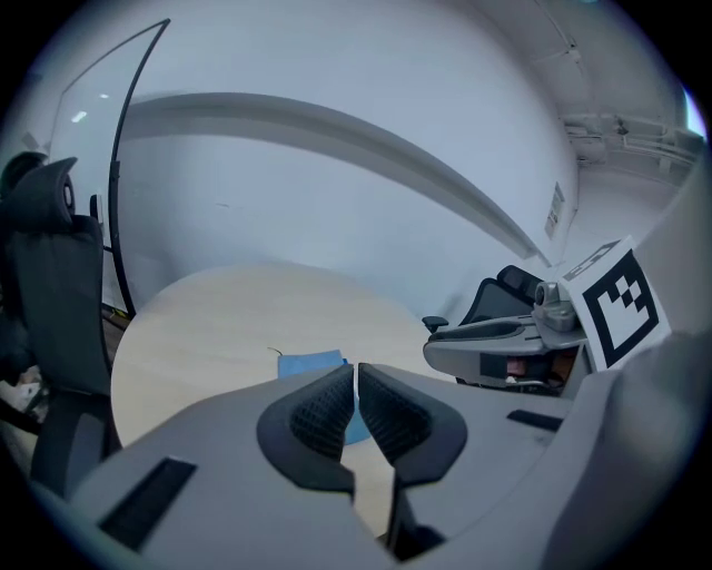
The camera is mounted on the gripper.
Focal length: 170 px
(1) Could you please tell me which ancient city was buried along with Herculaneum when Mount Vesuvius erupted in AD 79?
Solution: Pompeii
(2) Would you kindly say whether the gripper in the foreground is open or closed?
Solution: The gripper looks closed, or very nearly so.
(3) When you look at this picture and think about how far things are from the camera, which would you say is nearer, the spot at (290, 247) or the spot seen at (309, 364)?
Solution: The spot seen at (309, 364)
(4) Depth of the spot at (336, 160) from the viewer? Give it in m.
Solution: 0.724 m
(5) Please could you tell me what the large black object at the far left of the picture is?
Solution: An office chair
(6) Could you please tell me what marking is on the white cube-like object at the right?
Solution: Black-and-white square marker pattern
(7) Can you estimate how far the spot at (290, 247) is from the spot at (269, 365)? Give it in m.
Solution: 0.679 m
